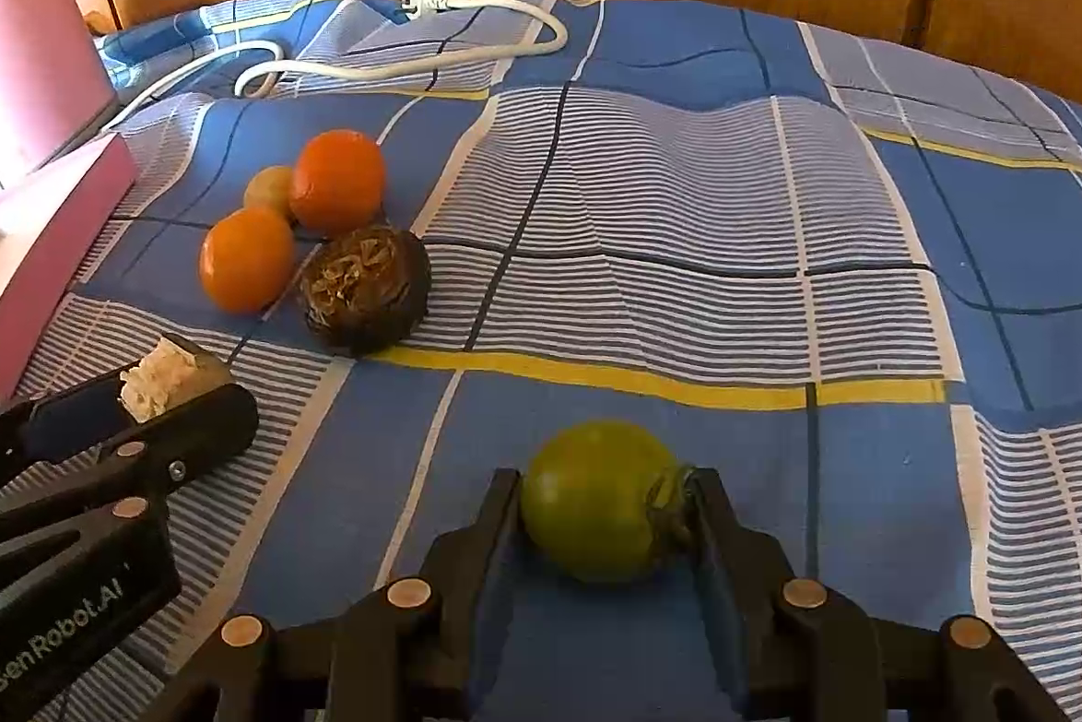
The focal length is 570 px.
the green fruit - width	31 millimeters
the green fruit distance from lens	97 millimeters
